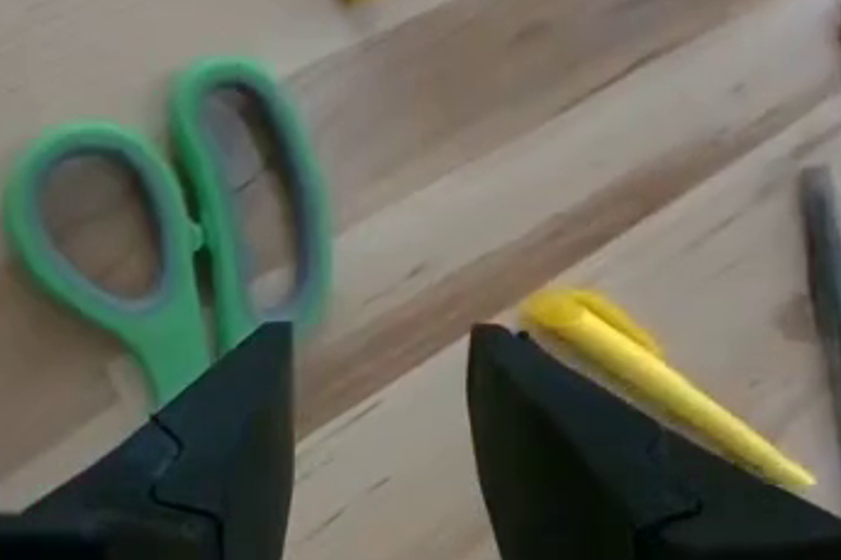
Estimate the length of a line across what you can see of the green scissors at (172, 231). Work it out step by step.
Physical size ≈ 7.2 cm
Edges: (53, 296), (313, 157)
Size in pixels = √((313 − 53)² + (296 − 157)²) = 295 px
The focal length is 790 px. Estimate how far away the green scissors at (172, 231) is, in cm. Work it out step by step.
Depth = focal length × physical size / size in pixels = 790 × 7.2 / 295 = 19.3 cm
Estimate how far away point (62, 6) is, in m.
0.182
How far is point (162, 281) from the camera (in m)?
0.187
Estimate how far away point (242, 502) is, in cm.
7.0
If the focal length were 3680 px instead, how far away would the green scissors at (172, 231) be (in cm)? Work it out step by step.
Depth = focal length × physical size / size in pixels = 3680 × 7.2 / 295 = 89.8 cm
